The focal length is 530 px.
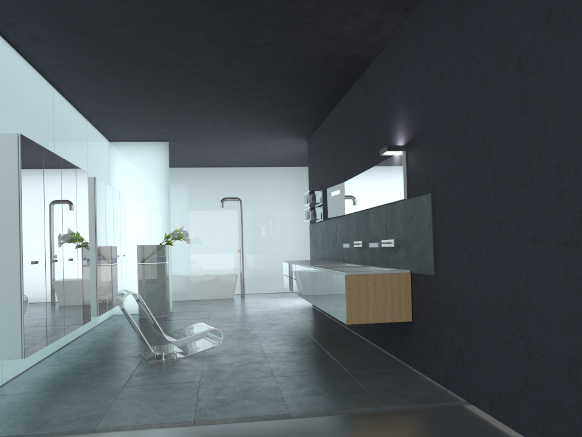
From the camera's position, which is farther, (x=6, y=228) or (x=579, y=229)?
(x=6, y=228)

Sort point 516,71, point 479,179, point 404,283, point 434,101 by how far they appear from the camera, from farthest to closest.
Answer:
1. point 404,283
2. point 434,101
3. point 479,179
4. point 516,71

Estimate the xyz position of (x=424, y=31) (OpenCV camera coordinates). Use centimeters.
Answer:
(132, -185, 535)

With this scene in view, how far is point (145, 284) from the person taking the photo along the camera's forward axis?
10.9 metres

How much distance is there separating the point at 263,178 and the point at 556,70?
12948mm

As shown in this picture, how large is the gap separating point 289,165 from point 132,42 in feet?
32.4

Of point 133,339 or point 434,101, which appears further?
point 133,339

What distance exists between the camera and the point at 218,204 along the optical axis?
15780mm

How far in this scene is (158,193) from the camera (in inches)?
465

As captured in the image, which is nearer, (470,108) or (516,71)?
(516,71)

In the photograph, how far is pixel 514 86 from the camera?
3752 millimetres

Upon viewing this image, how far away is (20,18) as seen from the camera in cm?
554

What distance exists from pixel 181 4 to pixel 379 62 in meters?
2.66

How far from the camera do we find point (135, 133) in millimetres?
11041

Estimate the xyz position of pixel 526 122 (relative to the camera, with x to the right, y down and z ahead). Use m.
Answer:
(1.59, -0.65, 3.61)

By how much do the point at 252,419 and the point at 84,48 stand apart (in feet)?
15.4

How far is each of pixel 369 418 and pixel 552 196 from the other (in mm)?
2212

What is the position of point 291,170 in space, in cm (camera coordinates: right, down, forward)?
(1, -143, 1612)

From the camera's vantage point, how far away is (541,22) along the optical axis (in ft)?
11.3

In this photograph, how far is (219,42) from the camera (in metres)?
6.32

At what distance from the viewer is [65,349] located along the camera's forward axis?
763cm

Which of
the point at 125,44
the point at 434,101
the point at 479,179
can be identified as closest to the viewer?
the point at 479,179

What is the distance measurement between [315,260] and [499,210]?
7.11 metres
